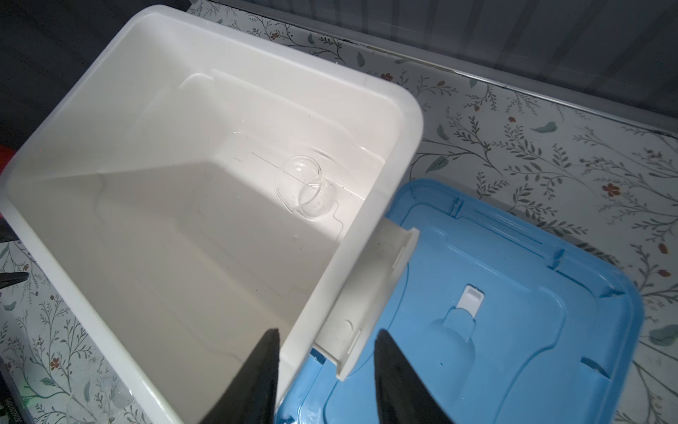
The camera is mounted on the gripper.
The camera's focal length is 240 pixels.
Question: From which side should air be blown at the white bin near (144, 209) to move it toward the photo's middle, right or left?
Answer: left

Question: Splitting the photo down the middle, which half would be wrong to throw away if the blue lid near (535, 363) is needed, right or left?
Answer: right

